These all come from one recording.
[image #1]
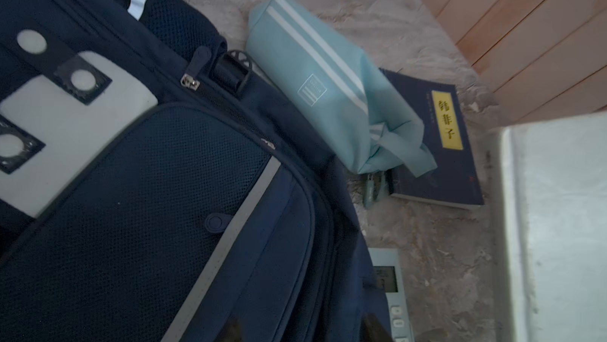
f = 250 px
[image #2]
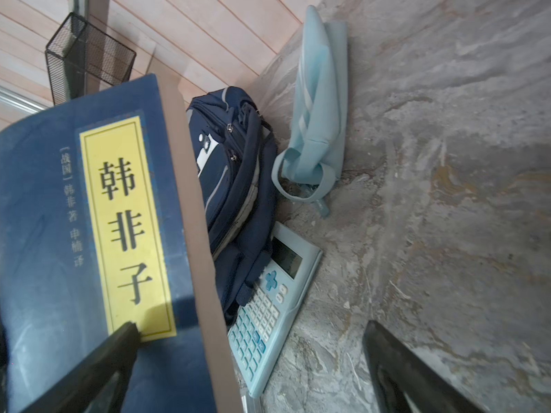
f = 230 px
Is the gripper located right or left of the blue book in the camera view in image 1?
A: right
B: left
B: left
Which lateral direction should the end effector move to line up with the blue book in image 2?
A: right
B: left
B: left
